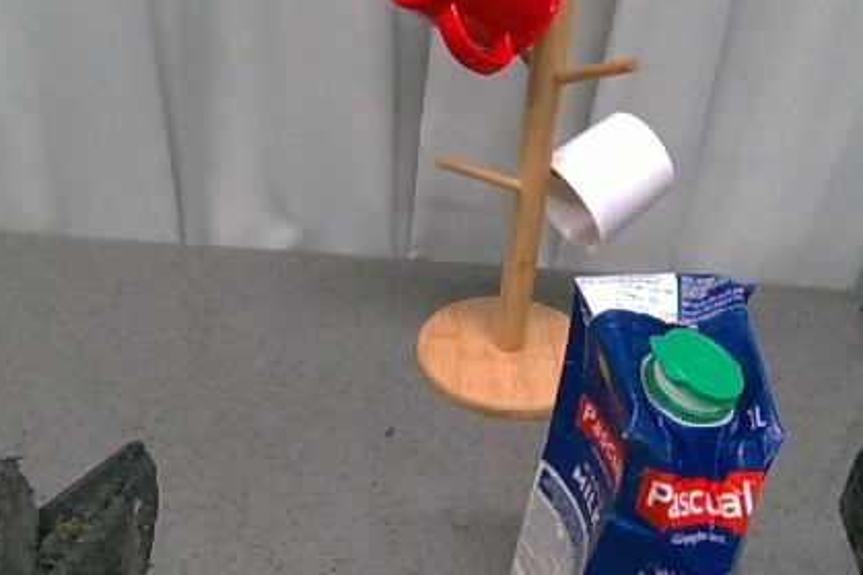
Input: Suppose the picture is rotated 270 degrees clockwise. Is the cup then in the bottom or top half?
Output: top
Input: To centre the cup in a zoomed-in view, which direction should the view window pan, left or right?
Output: right
